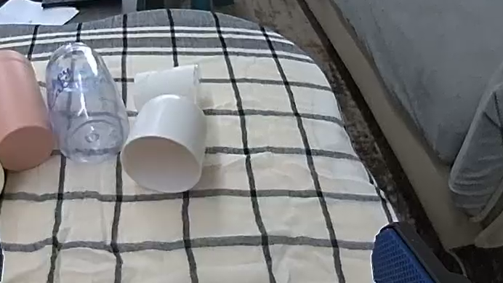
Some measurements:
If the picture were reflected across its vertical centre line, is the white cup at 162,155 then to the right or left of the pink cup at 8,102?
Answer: Left.
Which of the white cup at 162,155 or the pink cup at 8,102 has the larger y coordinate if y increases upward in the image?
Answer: The pink cup.
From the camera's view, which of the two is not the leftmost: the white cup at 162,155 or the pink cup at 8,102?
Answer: The white cup.
